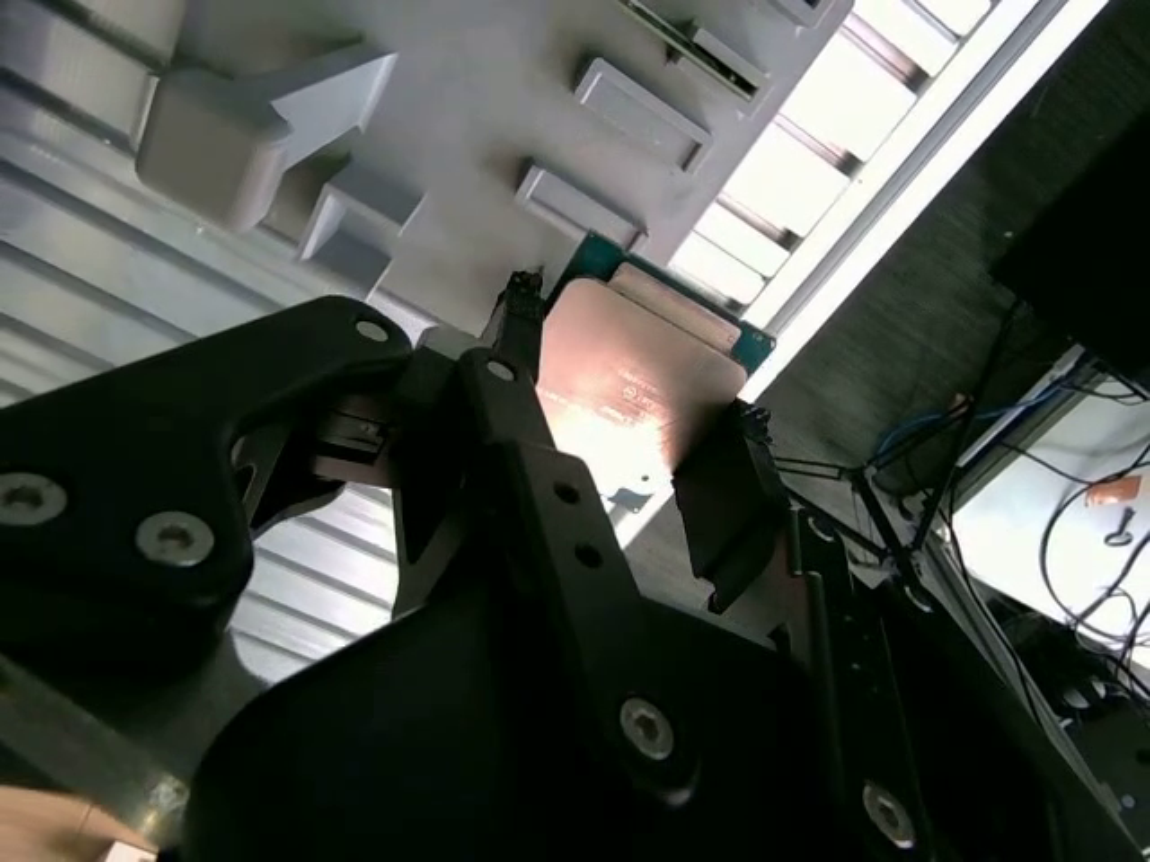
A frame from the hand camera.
The real width of the grey moulded fixture plate at (617, 97) is roughly 19 mm.
Measured along its longest side, the grey moulded fixture plate at (617, 97) is about 56 mm.
The range from the camera to the grey moulded fixture plate at (617, 97) is 278 mm.
